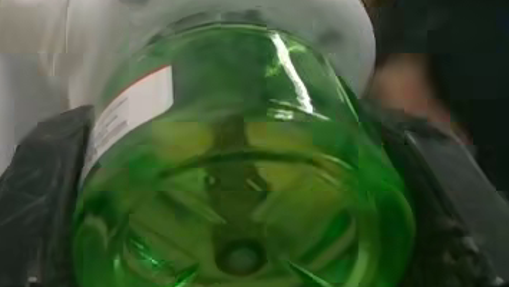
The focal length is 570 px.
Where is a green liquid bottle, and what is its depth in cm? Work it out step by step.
Position in the image: (243, 226)
Opposite edges: (86, 165), (413, 230)
Apparent span = sqrt((413 - 86)^2 + (230 - 165)^2) = 333 px
Real span ≈ 4.0 cm
Depth = focal length * real span / apparent span = 570 * 4.0 / 333 = 6.8 cm
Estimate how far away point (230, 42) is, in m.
0.08
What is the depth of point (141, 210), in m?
0.07
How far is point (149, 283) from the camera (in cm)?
7.2
